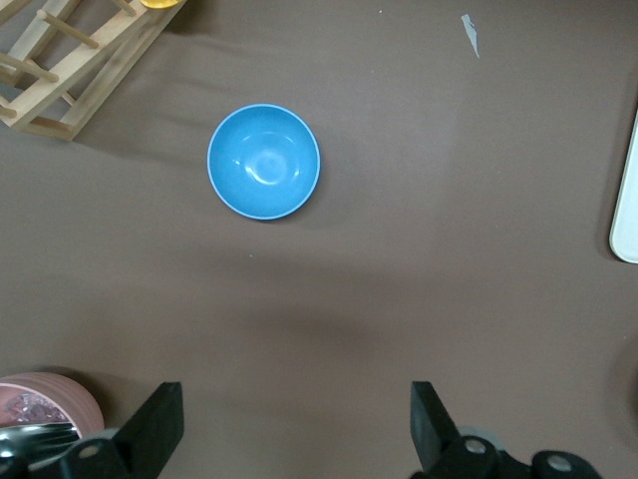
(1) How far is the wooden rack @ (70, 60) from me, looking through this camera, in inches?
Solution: 17 in
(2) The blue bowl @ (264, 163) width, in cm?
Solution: 14 cm
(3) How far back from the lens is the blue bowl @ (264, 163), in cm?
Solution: 49 cm
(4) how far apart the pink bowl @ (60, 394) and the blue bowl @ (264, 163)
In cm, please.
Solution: 40 cm
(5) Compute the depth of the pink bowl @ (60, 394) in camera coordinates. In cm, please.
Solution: 49 cm
